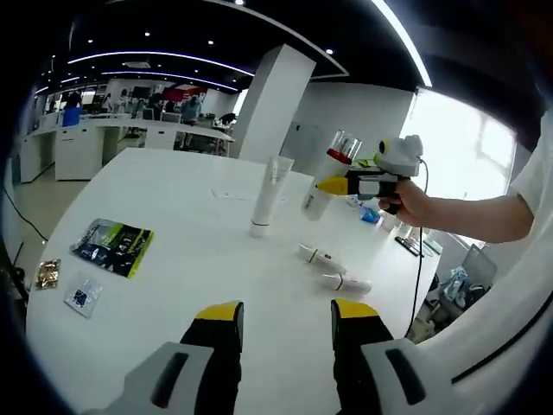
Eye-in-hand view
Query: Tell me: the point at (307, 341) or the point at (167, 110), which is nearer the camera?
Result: the point at (307, 341)
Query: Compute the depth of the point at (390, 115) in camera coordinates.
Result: about 6.8 ft
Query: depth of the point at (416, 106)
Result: about 5.7 ft
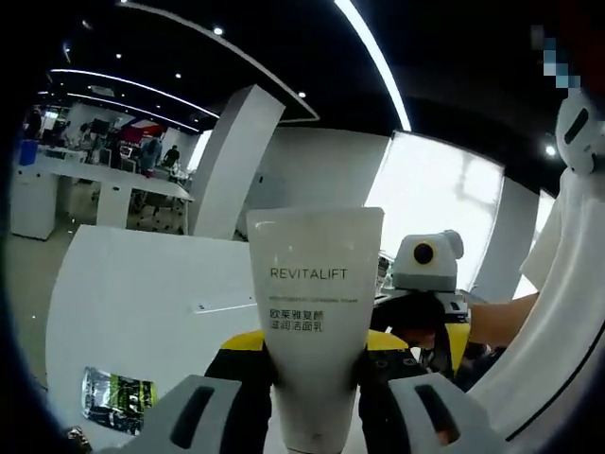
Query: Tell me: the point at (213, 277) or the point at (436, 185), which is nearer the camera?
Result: the point at (213, 277)
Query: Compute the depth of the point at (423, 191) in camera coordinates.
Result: about 7.2 ft
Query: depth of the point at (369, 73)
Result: about 5.3 ft
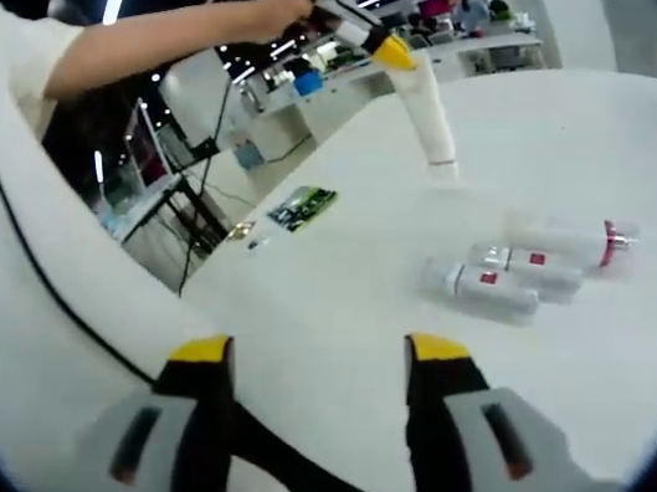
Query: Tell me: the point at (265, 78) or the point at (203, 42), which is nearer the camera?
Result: the point at (203, 42)
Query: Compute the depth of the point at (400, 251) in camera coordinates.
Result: about 1.0 ft
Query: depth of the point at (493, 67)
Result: about 6.8 ft
